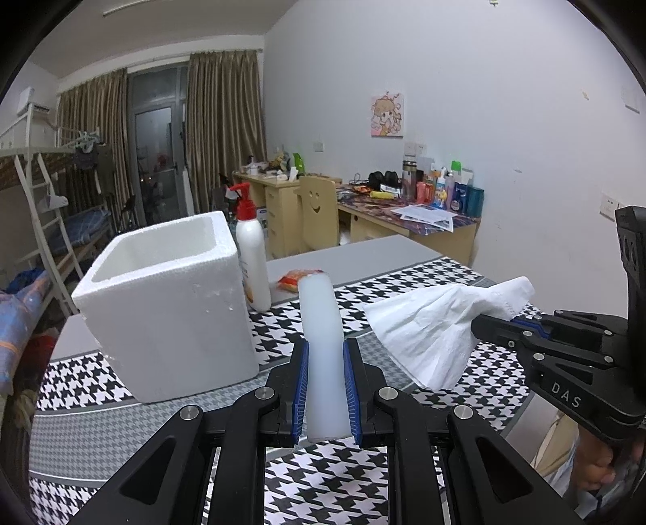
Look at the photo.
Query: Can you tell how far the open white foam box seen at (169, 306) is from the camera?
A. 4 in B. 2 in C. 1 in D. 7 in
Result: D. 7 in
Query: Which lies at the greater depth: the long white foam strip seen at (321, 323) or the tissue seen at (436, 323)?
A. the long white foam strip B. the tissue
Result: B. the tissue
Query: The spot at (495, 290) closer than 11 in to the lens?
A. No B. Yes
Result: B. Yes
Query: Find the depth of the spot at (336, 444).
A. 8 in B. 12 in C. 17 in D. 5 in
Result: A. 8 in
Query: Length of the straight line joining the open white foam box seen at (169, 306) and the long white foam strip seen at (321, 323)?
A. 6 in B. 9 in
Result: A. 6 in
